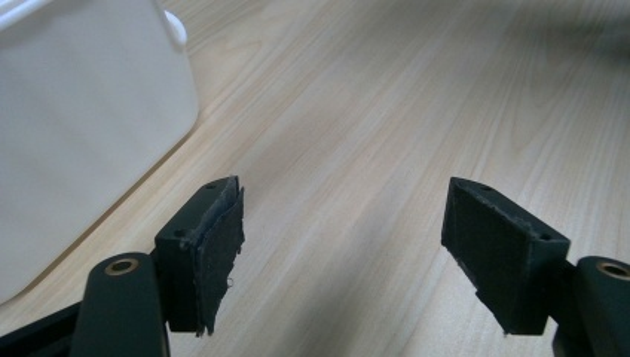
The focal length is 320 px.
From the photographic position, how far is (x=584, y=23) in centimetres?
23.1

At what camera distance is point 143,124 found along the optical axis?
0.132m

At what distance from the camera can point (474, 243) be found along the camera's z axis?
8.3 centimetres

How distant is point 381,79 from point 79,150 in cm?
15.8

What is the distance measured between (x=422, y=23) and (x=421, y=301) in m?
0.187

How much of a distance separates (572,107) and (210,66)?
0.221 metres

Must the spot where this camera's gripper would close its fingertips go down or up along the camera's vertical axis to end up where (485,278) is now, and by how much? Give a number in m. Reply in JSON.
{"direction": "down", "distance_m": 0.018}

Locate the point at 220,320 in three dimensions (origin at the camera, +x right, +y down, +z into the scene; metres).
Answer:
(-0.037, 0.057, 0.129)

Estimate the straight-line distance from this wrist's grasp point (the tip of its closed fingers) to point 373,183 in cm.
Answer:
5.3

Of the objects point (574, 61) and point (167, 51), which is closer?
point (167, 51)

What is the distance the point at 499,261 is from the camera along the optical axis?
0.074 metres

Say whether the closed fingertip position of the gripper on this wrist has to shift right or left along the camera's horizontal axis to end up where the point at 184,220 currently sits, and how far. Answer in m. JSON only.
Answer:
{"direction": "left", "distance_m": 0.039}

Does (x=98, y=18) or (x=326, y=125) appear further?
(x=326, y=125)

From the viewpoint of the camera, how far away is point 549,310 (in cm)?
6.8

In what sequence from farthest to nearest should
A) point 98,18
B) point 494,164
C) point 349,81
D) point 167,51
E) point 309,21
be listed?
1. point 309,21
2. point 349,81
3. point 494,164
4. point 167,51
5. point 98,18

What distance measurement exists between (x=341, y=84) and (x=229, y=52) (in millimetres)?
75

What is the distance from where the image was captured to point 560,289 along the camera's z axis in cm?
6.5

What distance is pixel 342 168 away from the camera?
6.51 inches

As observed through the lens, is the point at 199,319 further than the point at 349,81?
No

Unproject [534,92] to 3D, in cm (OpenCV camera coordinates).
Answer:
(13.6, -5.2, 19.6)

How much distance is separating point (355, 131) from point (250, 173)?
6.2 cm

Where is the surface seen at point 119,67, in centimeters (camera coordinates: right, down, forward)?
(-6.5, -3.7, 10.8)

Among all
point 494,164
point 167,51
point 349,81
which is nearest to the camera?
point 167,51

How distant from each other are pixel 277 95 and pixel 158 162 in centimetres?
7.5

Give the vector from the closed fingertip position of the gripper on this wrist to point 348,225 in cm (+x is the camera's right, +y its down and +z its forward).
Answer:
(0.6, 1.6, 3.8)

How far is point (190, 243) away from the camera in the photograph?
0.213 feet

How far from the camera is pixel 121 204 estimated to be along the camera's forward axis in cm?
15.2
